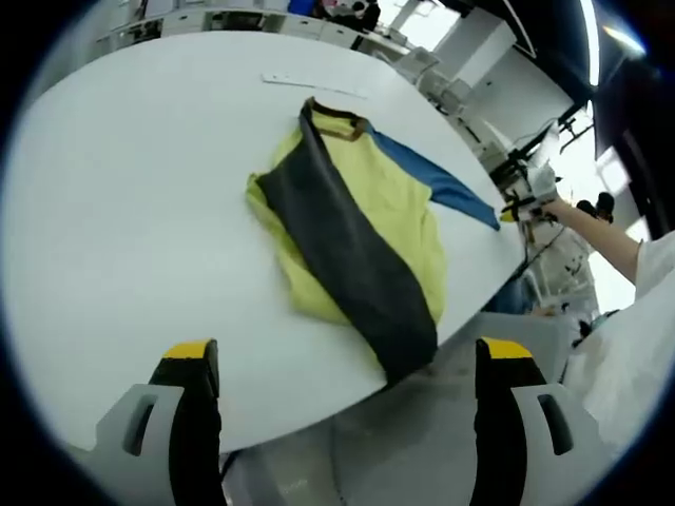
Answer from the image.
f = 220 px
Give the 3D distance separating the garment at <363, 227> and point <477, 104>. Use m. Just about 5.106 m.
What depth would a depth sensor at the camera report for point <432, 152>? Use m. About 0.512 m.
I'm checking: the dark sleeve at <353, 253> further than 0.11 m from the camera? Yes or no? Yes
